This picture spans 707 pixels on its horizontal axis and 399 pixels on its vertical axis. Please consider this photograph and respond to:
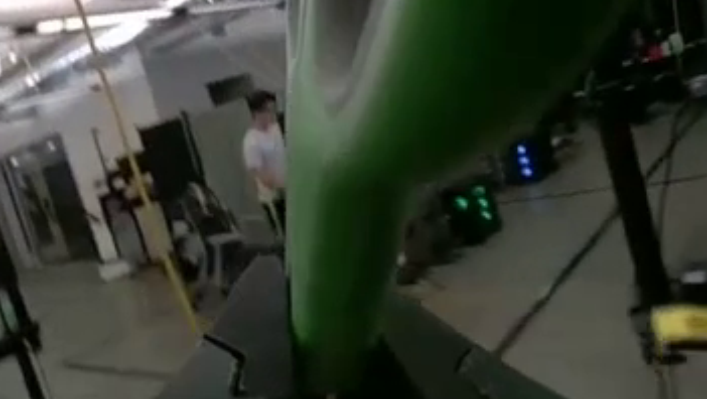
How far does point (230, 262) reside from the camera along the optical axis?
4651 mm

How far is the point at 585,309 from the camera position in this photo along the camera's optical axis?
371.3cm

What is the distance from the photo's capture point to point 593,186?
5.824 m

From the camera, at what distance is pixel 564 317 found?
366.5 cm

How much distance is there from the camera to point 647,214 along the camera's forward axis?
1182 mm

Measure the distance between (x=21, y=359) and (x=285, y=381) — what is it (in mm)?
2698

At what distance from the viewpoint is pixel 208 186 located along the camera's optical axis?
4.735 metres

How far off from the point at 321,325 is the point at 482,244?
5.170m

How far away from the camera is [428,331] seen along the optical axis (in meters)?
0.080

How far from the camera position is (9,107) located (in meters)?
4.638

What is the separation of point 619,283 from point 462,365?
13.585 feet

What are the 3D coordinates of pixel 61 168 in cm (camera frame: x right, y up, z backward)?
(-231.0, 24.4, -489.4)

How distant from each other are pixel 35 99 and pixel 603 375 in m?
4.187

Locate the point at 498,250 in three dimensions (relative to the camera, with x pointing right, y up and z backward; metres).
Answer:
(1.030, -0.367, -4.952)

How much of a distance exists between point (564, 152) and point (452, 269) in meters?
2.712

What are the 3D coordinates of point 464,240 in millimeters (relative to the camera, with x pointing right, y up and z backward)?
(842, -317, -5289)

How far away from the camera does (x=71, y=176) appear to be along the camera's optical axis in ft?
16.237

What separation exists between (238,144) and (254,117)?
0.799ft
